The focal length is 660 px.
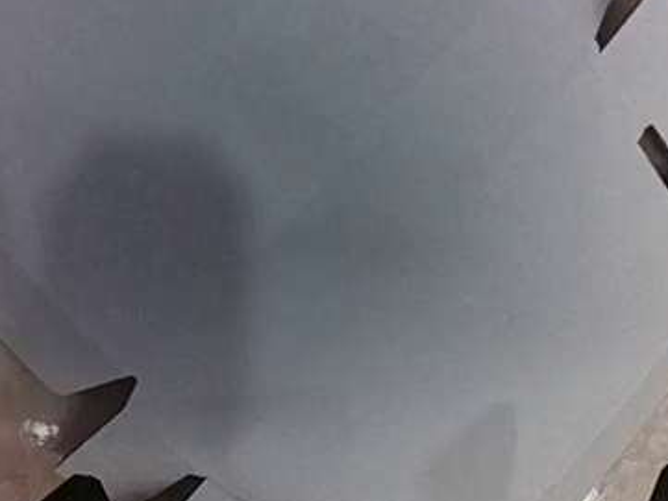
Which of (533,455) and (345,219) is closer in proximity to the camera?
(345,219)

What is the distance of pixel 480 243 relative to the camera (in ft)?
0.452

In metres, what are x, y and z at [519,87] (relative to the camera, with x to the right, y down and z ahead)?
(0.040, -0.035, 0.134)

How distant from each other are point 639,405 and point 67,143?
16.3cm

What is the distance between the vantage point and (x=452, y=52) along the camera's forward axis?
0.130m

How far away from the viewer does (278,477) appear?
137 millimetres

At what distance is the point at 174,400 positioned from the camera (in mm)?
129

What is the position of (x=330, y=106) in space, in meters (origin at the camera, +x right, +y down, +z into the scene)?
(-0.001, -0.028, 0.127)

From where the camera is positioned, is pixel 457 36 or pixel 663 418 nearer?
pixel 457 36

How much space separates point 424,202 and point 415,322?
2.6 cm

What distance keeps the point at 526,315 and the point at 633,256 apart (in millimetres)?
33

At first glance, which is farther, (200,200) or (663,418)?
(663,418)

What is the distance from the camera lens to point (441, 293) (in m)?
0.138

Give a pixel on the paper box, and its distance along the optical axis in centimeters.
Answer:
(334,115), 12.7 centimeters

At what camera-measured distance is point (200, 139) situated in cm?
12.4

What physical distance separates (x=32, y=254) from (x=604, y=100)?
12.9 cm

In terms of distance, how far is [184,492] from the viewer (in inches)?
5.22

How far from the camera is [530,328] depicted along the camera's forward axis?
0.478ft
